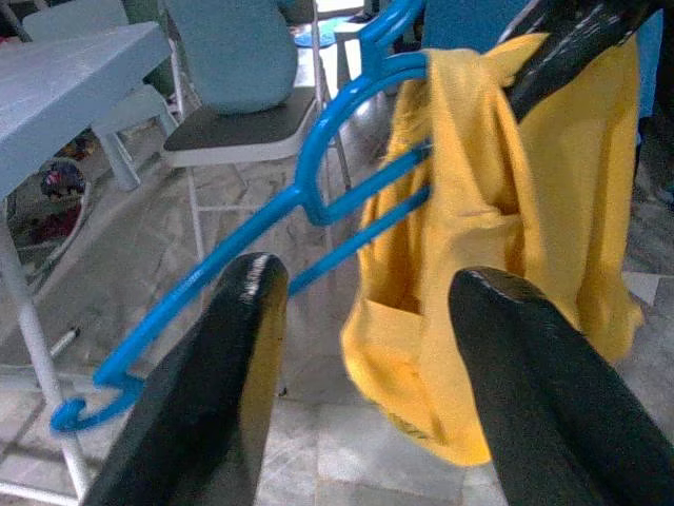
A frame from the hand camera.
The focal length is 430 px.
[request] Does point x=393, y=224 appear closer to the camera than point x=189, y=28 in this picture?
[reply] Yes.
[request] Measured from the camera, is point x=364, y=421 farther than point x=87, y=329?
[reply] No.
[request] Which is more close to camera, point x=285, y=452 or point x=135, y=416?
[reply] point x=135, y=416
